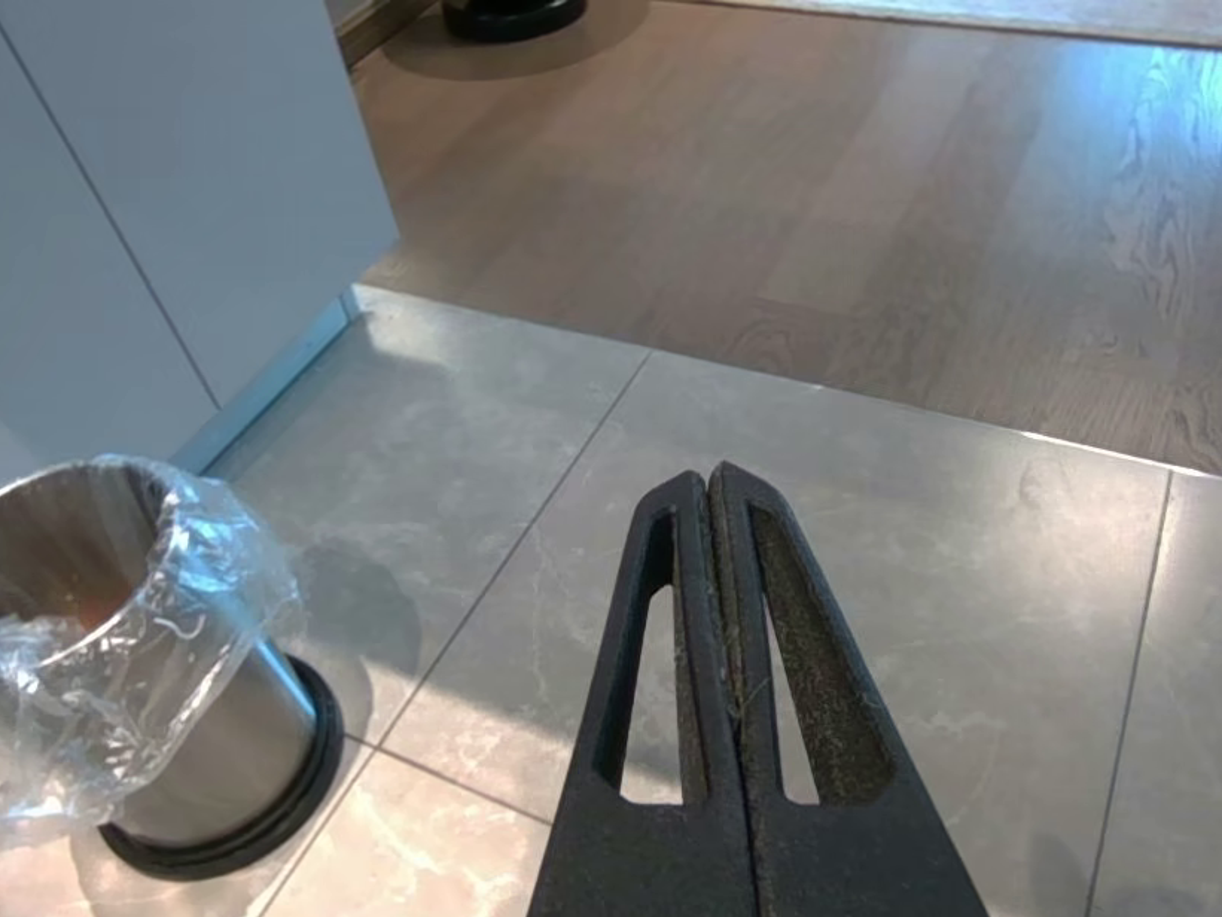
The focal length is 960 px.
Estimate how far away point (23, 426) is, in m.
0.804
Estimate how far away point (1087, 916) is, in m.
0.667
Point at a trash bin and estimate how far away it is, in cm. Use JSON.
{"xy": [128, 712], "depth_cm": 59.8}
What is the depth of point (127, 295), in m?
0.849
